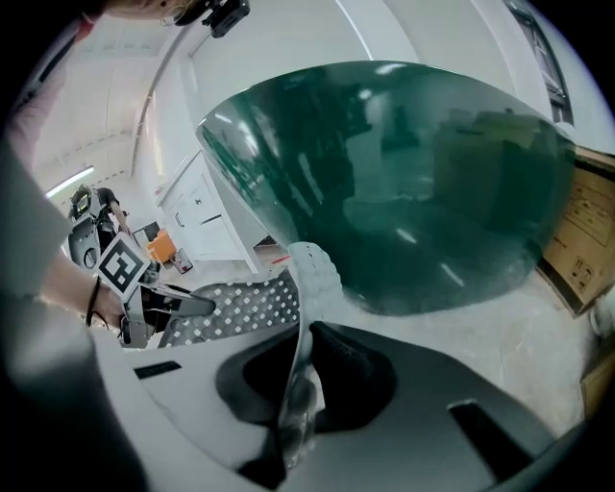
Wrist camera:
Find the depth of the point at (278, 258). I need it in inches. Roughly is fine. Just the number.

40

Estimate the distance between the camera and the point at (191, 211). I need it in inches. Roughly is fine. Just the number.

30

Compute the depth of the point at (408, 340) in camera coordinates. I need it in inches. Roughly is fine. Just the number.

13

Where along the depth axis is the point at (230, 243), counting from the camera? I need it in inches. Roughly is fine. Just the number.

30

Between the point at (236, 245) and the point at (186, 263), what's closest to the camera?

point at (236, 245)

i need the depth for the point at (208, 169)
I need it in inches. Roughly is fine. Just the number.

21

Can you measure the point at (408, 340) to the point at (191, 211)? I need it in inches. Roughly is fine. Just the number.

48

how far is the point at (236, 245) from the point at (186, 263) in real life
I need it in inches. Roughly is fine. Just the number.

53

